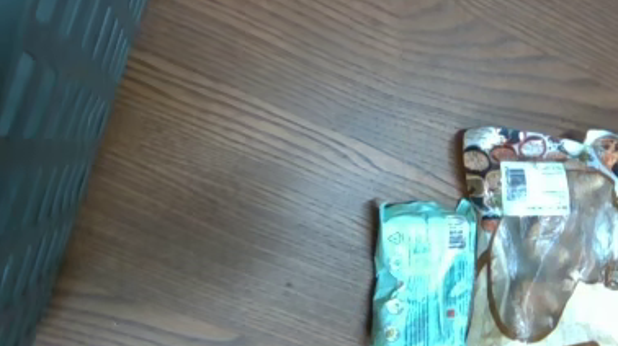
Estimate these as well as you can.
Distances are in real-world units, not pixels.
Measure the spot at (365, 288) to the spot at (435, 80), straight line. 16.5cm
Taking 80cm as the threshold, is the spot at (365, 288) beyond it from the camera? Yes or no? No
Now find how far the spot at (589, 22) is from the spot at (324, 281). 29.4cm
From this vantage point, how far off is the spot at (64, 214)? 30.5cm
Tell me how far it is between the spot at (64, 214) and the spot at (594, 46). 40.1cm
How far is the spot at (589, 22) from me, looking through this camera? 41.3cm
